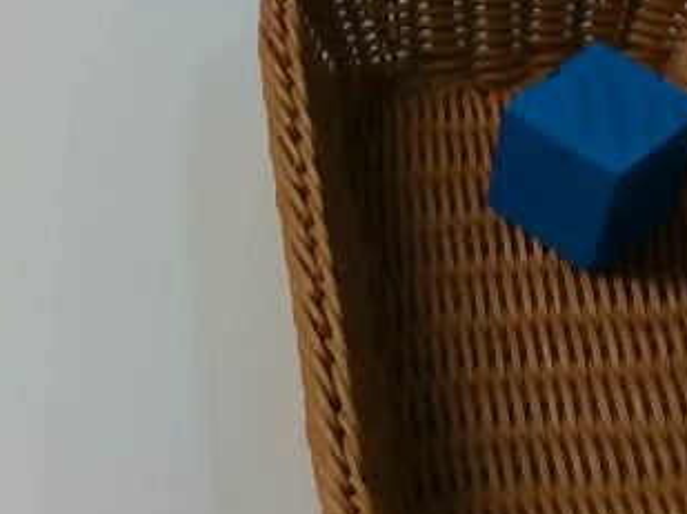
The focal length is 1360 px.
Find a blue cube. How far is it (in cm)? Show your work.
Pixel: (596, 145)
Edge pixels: (542, 242), (643, 67)
Size in pixels = √((643 − 542)² + (242 − 67)²) = 202 px
True size ≈ 7.0 cm
Distance from the camera = focal length × true size ÷ size in pixels = 1360 × 7.0 ÷ 202 = 47.1 cm
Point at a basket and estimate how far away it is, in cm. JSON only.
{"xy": [656, 450], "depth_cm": 45.3}
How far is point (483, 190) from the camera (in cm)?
53.2
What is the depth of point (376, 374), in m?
0.471
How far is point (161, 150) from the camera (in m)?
0.563
